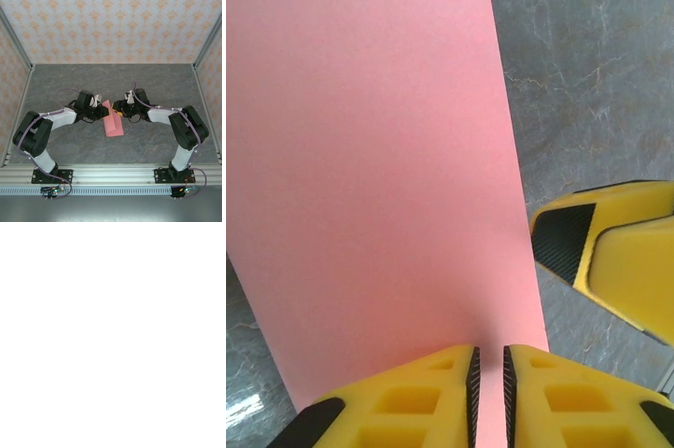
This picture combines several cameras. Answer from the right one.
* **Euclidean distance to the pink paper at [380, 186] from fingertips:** 0.05 metres
